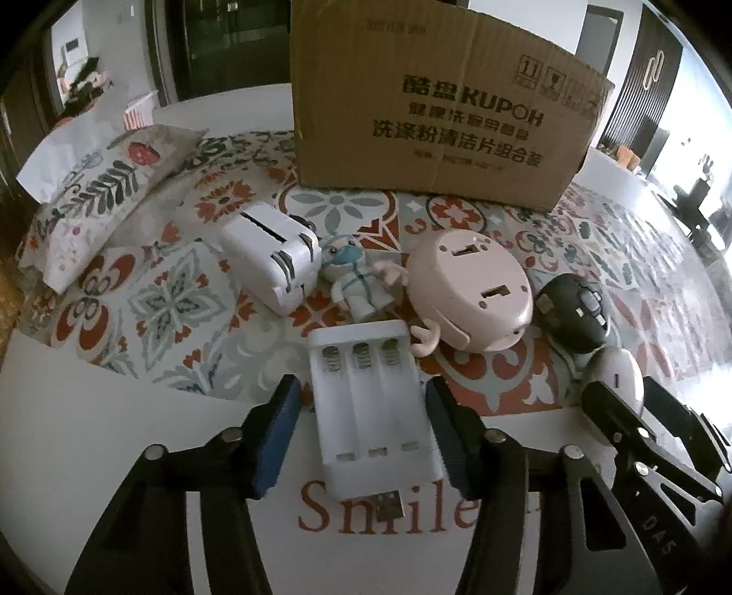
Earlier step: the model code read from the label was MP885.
For this image, determine the depth of the point at 132,366.
=> about 11.9 centimetres
Estimate depth: the box at 435,114.
=> about 14.1 centimetres
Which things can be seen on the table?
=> There is a large box, a white battery charger, a white block with slots, a small figurine, a round pink object, small rounded black and white objects, and a floral-patterned packet.
The white battery charger at 373,412: less than 9 centimetres from camera? Yes or no?
=> no
Is the point at 405,256 more than 40 centimetres from where the picture was taken? Yes or no?
=> no
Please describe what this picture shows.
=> A black robot gripper is positioned around a white battery charger on a table with a patterned cover, with other small items and a large box behind it.
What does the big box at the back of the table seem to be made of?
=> Brown cardboard
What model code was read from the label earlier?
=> MP885
